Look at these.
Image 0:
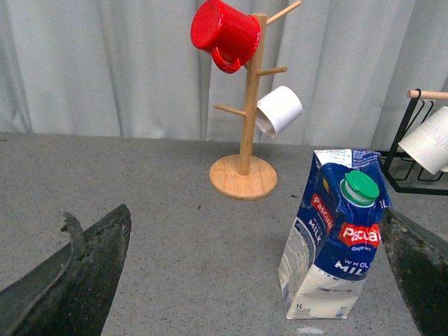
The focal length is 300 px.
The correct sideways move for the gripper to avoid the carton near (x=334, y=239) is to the left.
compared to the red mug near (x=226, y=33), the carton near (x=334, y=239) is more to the right in this shot.
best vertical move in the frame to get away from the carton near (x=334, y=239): up
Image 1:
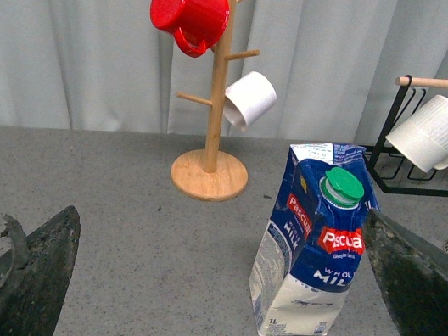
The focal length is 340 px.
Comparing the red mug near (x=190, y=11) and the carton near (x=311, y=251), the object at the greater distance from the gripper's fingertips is the red mug.
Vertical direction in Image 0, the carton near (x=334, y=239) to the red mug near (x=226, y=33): up.
